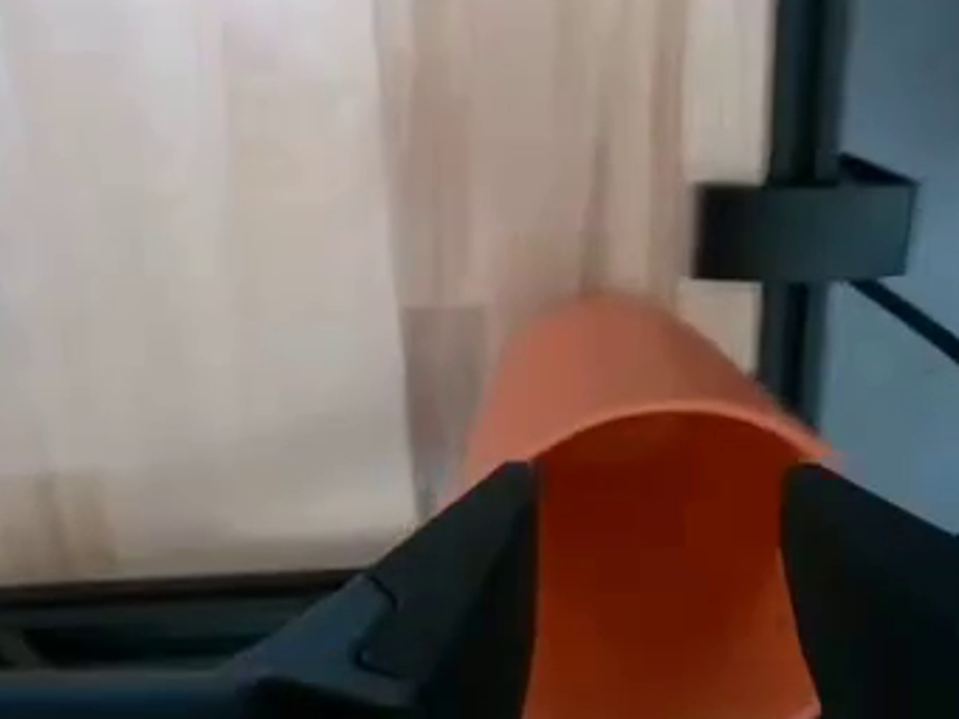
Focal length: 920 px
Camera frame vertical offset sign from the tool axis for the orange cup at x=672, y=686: down
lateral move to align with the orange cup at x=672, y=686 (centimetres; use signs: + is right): +1.3
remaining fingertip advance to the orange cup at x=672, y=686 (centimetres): 5.3
